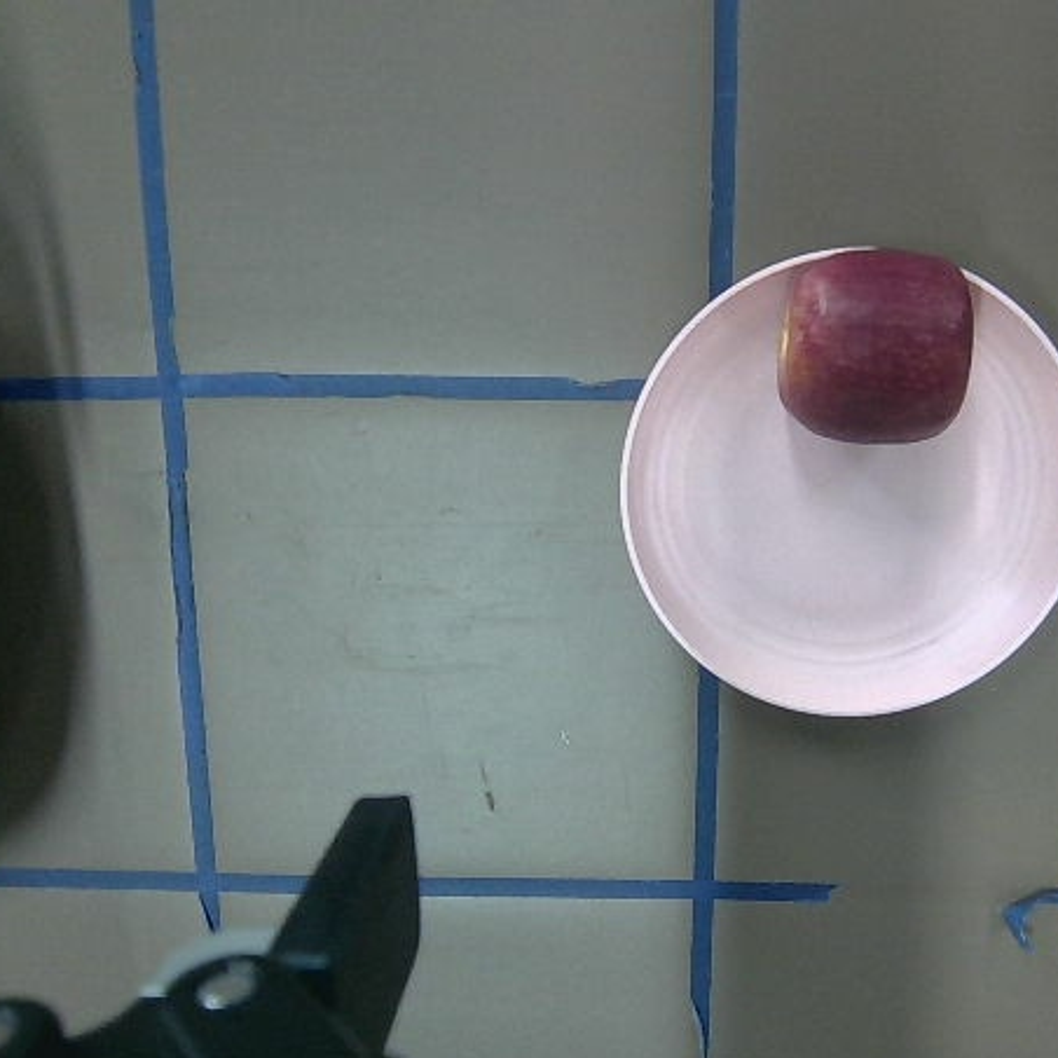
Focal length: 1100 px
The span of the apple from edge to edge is 6.7 centimetres.
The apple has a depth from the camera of 39.1 centimetres.
